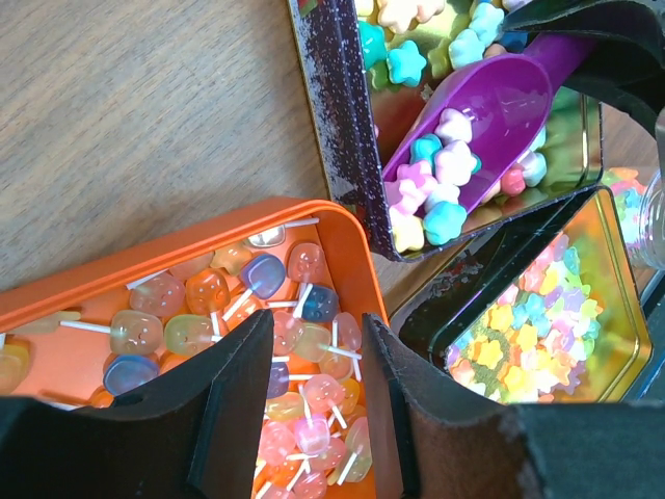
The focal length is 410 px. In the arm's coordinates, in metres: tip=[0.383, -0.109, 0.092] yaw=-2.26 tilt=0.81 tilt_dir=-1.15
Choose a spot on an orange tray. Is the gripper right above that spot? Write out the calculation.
Orange tray: pixel (90, 288)
Where the gripper would land: (264, 283)
Gap right in the image ~ -0.072 m
Gap up in the image ~ 0.013 m
Image right, in the arm's axes = (cos(yaw), sin(yaw)) = (cos(-2.26), sin(-2.26)) = (-0.636, -0.772)
Image up, in the arm's axes = (-sin(yaw), cos(yaw)) = (0.772, -0.636)
Move = gap right * image right + gap up * image up = -0.072 * (-0.636, -0.772) + 0.013 * (0.772, -0.636) = (0.056, 0.047) m
Goal = tip + move = (0.383, -0.109) + (0.056, 0.047) = (0.439, -0.062) m
Distance to move = sqrt(0.056**2 + 0.047**2) = 0.073 m
Lined up (within 0.02 m)? 0.073 >= 0.02, so no
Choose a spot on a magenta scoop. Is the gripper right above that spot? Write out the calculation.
Magenta scoop: pixel (506, 90)
Where the gripper would land: (264, 283)
Gap right in the image ~ 0.119 m
Gap up in the image ~ 0.101 m
Image right, in the arm's axes = (cos(yaw), sin(yaw)) = (cos(-2.26), sin(-2.26)) = (-0.636, -0.772)
Image up, in the arm's axes = (-sin(yaw), cos(yaw)) = (0.772, -0.636)
Move = gap right * image right + gap up * image up = 0.119 * (-0.636, -0.772) + 0.101 * (0.772, -0.636) = (0.002, -0.156) m
Goal = tip + move = (0.383, -0.109) + (0.002, -0.156) = (0.385, -0.265) m
Distance to move = sqrt(0.002**2 + (-0.156)**2) = 0.156 m
Lined up (within 0.02 m)? 0.156 >= 0.02, so no
